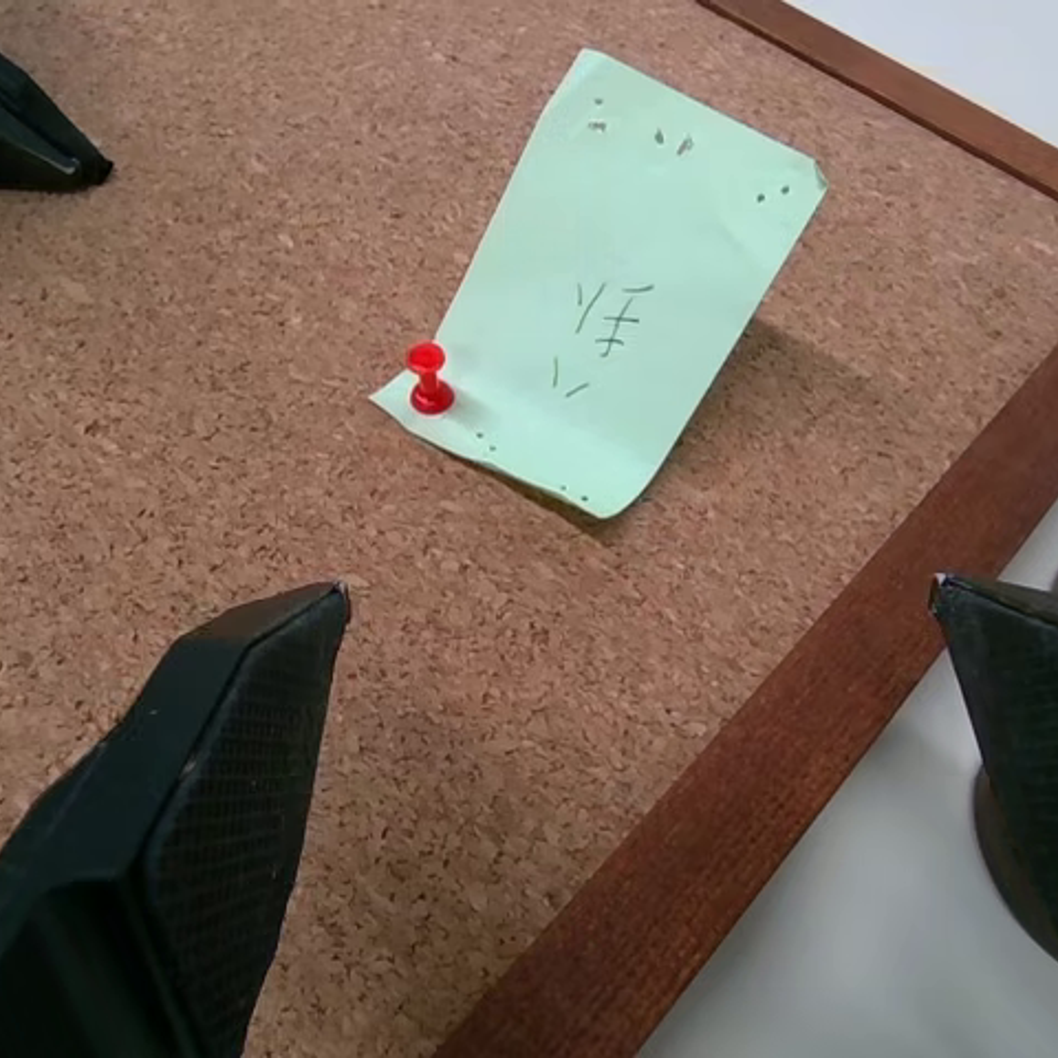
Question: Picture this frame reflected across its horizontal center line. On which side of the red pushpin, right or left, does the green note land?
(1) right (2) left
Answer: 1

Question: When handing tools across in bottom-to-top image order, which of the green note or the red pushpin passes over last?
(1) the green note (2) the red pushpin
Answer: 1

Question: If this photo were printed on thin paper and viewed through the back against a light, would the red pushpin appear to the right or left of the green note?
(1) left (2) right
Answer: 2

